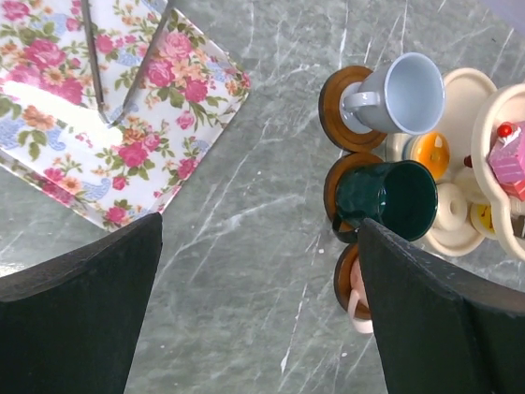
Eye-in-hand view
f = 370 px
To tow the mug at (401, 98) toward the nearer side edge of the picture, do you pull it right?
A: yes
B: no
A: yes
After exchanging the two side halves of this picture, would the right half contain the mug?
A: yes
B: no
B: no
